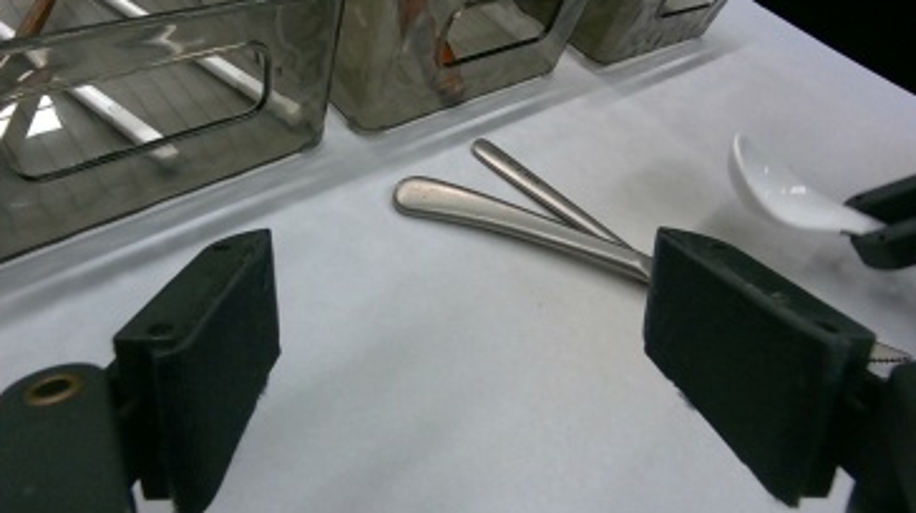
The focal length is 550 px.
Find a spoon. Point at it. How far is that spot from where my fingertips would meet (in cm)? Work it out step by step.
Where the fingertips would meet: at (466, 260), depth ≈ 11.4 cm
Spoon: at (783, 189), depth ≈ 25.4 cm
Forward = object depth − fingertip depth = 25.4 − 11.4 = 14.0 cm
Right of the fingertips ≈ 16.1 cm
Down from the fingertips ≈ -2.4 cm
Total distance = √(forward² + right² + down²) = √(14.0² + 16.1² + (-2.4)²) = 21.5 cm
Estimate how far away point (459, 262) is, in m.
0.22
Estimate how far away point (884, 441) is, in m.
0.06
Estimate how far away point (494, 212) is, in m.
0.24
